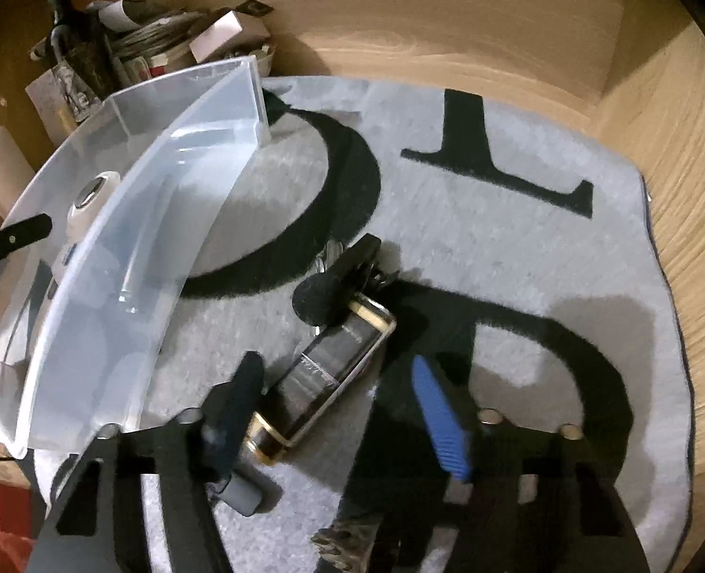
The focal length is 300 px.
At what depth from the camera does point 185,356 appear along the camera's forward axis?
128mm

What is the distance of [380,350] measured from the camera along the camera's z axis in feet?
0.427

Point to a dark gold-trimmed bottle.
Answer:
(325, 375)

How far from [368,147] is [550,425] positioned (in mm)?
214

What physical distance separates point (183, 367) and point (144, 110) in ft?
0.769

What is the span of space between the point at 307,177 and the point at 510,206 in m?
0.141

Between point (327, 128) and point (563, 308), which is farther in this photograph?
point (327, 128)

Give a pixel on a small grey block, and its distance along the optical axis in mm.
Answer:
(245, 493), 92 mm

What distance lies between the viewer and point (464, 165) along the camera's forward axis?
0.646ft

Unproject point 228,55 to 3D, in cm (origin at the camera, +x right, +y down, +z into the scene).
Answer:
(-13.7, -26.4, 23.8)

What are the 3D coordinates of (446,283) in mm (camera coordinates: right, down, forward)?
(48, -2, 147)

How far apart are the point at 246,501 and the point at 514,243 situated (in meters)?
0.195

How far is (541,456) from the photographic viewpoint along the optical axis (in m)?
0.058

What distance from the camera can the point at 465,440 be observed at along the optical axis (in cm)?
6.6

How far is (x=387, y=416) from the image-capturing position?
4.54 inches

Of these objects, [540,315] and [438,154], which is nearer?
[540,315]

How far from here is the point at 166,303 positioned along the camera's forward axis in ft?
0.437

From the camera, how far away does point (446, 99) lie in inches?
9.62

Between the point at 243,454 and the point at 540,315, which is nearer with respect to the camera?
the point at 243,454
